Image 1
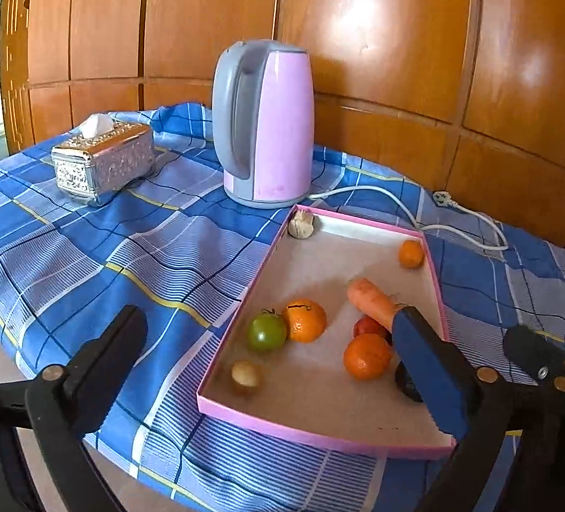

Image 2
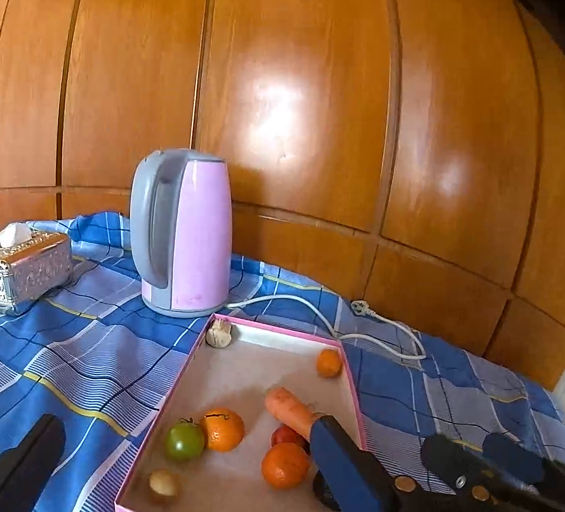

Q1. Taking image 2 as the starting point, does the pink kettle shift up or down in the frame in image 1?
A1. Up.

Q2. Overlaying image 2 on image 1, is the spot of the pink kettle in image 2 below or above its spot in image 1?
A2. Below.

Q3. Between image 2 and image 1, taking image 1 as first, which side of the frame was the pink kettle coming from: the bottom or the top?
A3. The top.

